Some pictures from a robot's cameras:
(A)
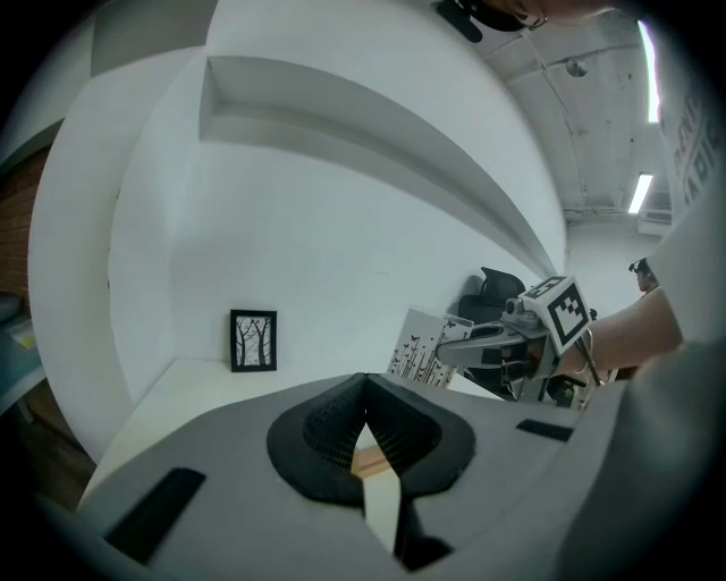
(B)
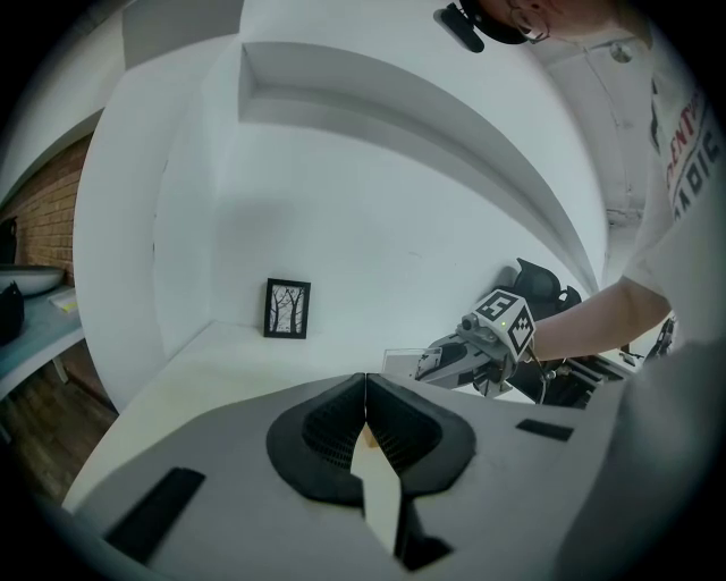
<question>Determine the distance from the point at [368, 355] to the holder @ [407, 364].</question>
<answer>26.9 cm</answer>
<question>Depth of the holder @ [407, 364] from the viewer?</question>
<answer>20.4 cm</answer>
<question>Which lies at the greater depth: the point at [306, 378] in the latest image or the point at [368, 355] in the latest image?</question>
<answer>the point at [368, 355] in the latest image</answer>
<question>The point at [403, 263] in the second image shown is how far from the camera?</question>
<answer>51.0 cm</answer>
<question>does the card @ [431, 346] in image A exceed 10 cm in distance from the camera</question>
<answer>yes</answer>
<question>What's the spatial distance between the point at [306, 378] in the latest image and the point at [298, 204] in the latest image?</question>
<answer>40.5 cm</answer>
